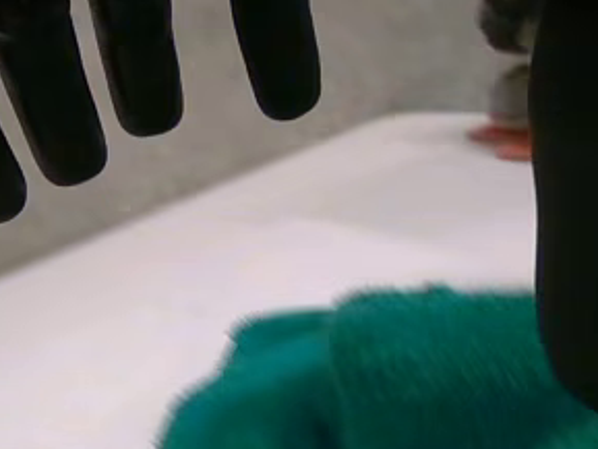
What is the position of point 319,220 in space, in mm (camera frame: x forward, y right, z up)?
(686, 17, 2)

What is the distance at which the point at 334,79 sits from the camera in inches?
38.89

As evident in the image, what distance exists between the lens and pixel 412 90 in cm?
108.3

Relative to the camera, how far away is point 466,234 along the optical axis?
591mm

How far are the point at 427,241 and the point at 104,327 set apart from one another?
23.7cm

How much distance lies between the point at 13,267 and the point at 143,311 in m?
0.218

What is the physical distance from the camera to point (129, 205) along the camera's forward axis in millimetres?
804

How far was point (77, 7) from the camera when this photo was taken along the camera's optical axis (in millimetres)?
749

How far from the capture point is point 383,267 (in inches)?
22.01

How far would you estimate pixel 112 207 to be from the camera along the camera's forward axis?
791 millimetres

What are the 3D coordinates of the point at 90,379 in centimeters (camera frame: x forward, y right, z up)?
(47.4, -12.5, -9.3)

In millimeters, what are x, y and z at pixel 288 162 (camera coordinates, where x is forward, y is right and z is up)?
(909, -12, 66)

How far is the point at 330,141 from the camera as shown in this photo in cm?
97.1

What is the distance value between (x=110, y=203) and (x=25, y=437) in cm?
39.2

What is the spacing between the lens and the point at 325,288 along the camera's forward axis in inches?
21.30

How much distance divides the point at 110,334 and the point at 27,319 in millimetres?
99
